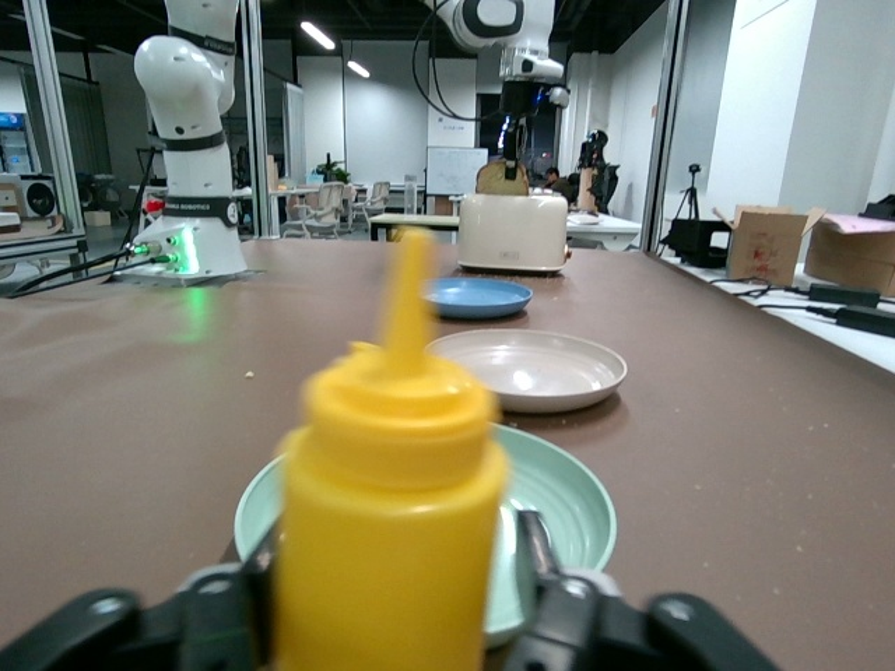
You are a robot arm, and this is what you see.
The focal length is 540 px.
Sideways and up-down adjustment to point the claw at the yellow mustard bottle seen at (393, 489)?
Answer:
Left: 0 mm and up: 39 mm.
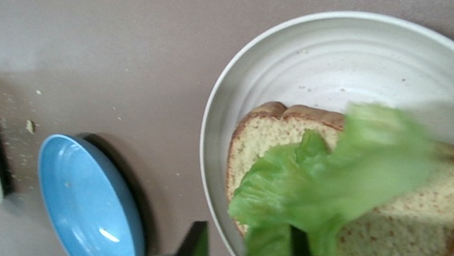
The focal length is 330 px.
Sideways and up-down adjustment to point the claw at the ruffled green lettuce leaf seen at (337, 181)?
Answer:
Right: 40 mm and up: 35 mm.
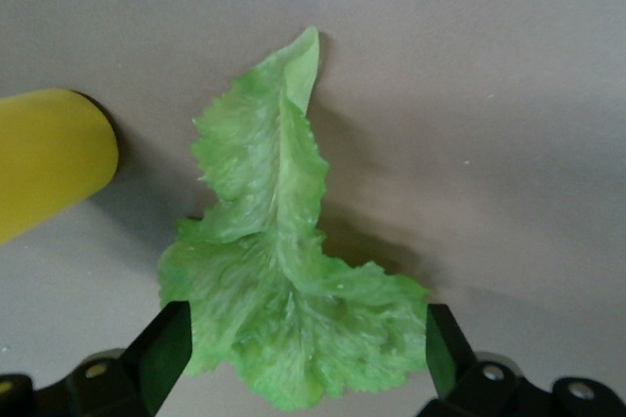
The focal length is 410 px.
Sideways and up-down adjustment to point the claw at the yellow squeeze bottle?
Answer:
Left: 92 mm and up: 62 mm.
